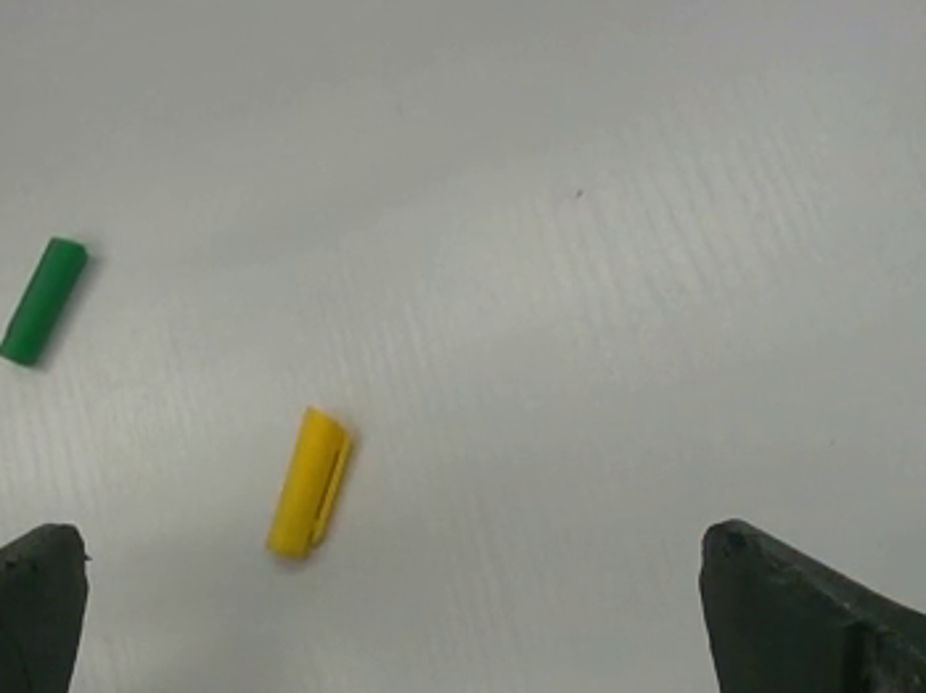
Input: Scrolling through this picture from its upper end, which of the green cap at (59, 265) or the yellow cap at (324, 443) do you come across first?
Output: The green cap.
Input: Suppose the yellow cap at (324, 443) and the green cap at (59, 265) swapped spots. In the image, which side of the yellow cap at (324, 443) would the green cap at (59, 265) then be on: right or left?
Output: Right.
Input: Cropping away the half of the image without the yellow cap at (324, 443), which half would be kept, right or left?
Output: Left.
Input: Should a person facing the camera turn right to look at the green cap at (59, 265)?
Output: Yes.
